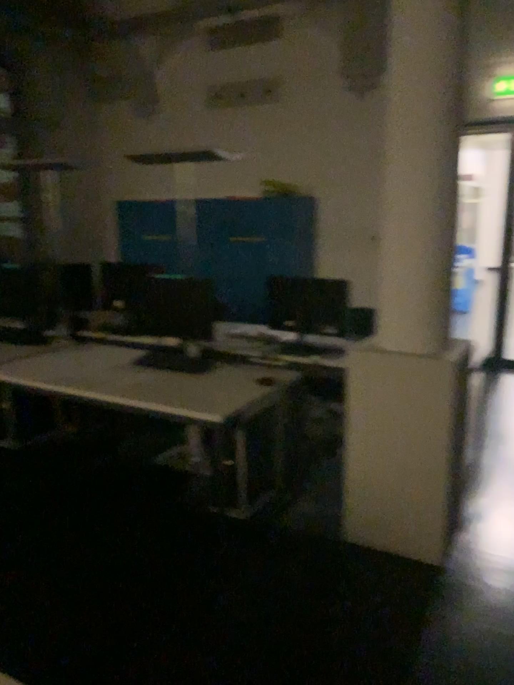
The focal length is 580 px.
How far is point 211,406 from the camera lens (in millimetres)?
2605

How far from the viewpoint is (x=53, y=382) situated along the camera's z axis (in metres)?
2.99

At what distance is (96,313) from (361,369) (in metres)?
2.54

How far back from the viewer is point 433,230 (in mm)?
2479

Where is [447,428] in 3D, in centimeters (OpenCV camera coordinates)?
(83, 40, 250)

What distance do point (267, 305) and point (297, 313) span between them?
0.21 meters

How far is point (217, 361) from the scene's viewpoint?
3.38 metres

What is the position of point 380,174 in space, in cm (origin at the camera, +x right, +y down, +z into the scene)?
(54, -70, 249)

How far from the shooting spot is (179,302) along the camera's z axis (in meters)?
3.23

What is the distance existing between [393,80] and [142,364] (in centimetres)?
193

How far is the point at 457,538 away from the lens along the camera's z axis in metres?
2.71

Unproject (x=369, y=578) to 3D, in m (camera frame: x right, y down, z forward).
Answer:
(0.50, 1.06, 2.51)

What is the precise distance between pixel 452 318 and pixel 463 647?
4.26 ft

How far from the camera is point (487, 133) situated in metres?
2.30

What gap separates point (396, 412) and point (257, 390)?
0.68 meters

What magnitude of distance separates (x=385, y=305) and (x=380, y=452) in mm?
677

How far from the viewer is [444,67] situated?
2.35 m

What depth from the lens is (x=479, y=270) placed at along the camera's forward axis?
7.89 ft
